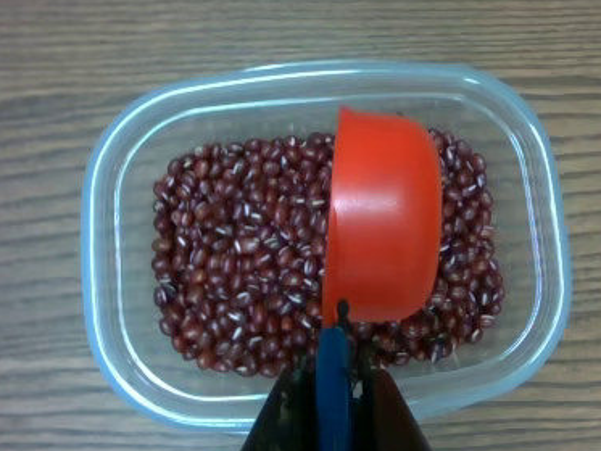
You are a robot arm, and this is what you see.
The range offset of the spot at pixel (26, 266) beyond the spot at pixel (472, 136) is 1.9 inches.
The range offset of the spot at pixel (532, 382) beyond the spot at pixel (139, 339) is 2.1 inches.
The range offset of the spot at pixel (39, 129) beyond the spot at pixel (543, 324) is 3.4 inches.
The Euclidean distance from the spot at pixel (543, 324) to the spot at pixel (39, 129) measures 9.0 inches.
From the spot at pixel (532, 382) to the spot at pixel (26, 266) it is 9.2 inches.
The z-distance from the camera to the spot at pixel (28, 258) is 9.7 inches.
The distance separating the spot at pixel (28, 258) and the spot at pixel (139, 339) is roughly 3.8 inches.
